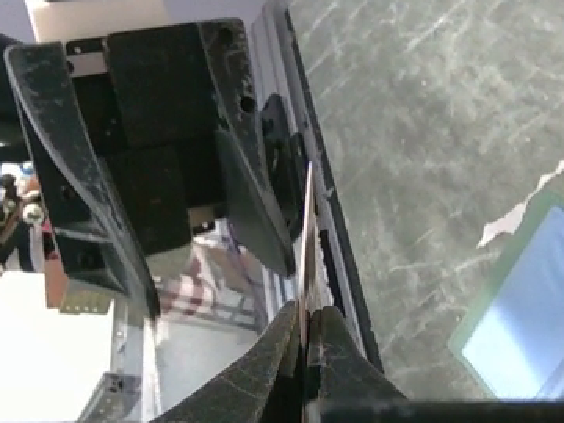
> What's the camera depth reading for the spot at x=93, y=71? (Unit: centimeters)
approx. 26.8 cm
> Quick one: depth of the spot at x=212, y=361? (Unit: centimeters)
approx. 65.2 cm
> Camera distance of the spot at x=558, y=102? (Unit: centimeters)
approx. 32.6 cm
> Find the distance between the spot at x=314, y=343 and the camera. (Unit: centimeters)
approx. 11.4 cm
> If I'm looking through this camera, how far away is the spot at x=314, y=60? (Unit: centimeters)
approx. 63.5 cm
> Compare the depth of the spot at x=513, y=361 and the spot at x=144, y=404; which is closer to the camera?
the spot at x=513, y=361
